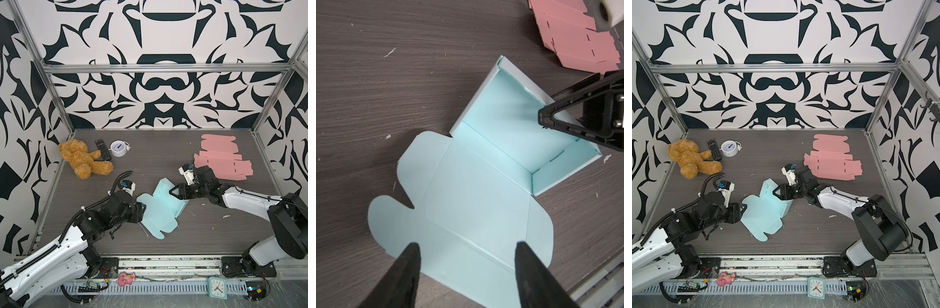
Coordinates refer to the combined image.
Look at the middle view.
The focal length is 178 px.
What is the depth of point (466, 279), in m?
0.19
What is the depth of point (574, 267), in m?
0.28
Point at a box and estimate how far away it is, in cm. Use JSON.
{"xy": [480, 198], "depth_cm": 22.9}
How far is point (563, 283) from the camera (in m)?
0.26
